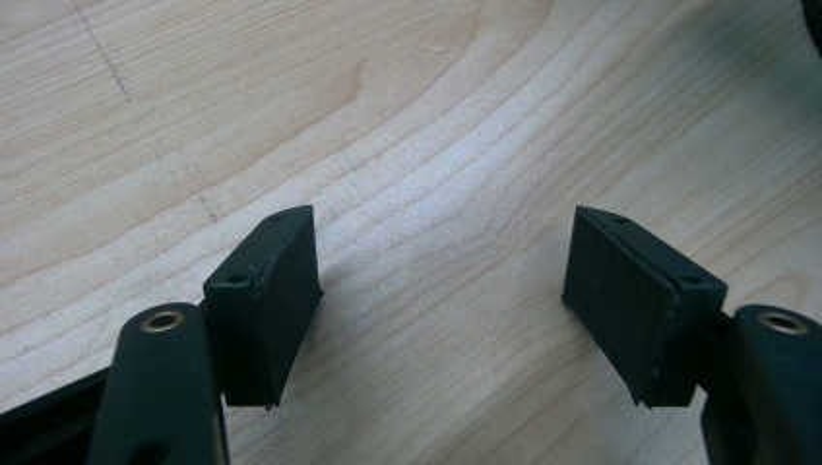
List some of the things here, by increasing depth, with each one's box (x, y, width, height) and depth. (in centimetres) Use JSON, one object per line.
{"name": "black object", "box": [0, 207, 322, 256], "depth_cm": 6.1}
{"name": "black object", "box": [562, 207, 260, 256], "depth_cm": 7.8}

